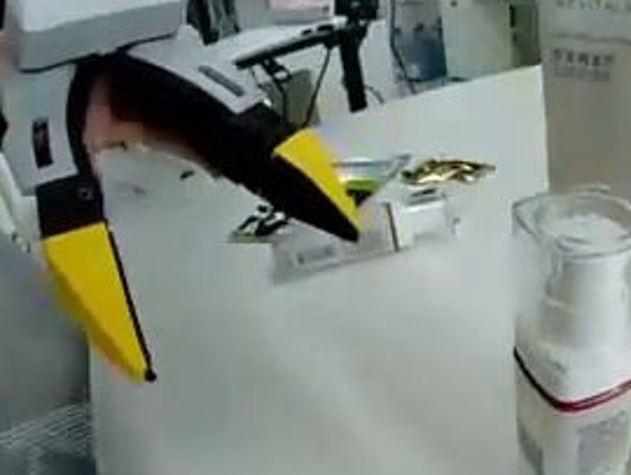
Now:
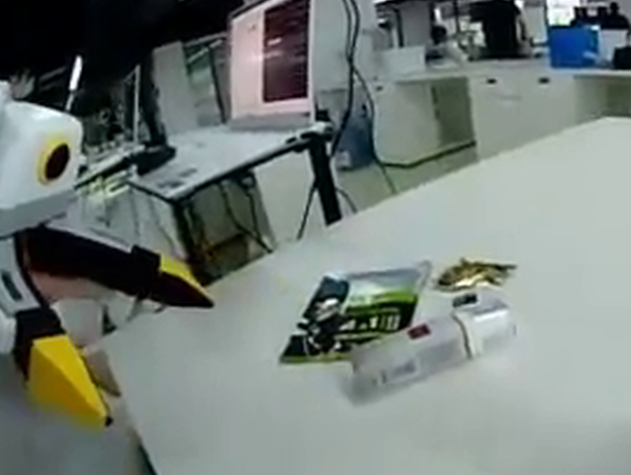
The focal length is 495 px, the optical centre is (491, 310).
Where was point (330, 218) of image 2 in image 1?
[352, 112]
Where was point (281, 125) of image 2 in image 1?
[307, 18]
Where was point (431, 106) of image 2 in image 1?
[508, 28]
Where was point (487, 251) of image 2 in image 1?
[467, 151]
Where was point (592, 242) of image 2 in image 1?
hidden
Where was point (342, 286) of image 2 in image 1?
hidden
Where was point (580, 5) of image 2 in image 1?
out of view
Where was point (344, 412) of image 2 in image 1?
[257, 292]
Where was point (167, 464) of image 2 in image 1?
hidden
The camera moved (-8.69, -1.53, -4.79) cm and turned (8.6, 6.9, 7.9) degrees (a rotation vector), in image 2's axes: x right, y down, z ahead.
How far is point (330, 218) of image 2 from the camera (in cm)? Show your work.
Match in image 1: (352, 112)
Lens distortion: too large to triangulate
Estimated depth ≈ 92.1 cm
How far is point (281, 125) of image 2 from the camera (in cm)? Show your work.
Match in image 1: (307, 18)
Lens distortion: too large to triangulate
Estimated depth ≈ 71.1 cm
